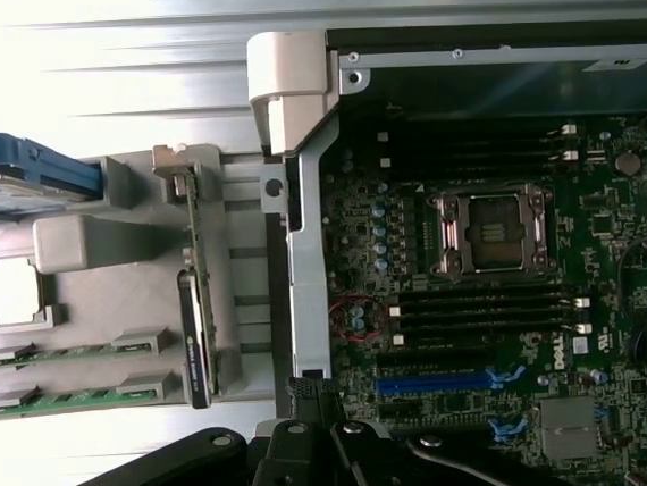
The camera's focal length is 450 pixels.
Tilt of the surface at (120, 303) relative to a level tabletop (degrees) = 1
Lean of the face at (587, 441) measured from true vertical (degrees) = 86
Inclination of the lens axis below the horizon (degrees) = 86
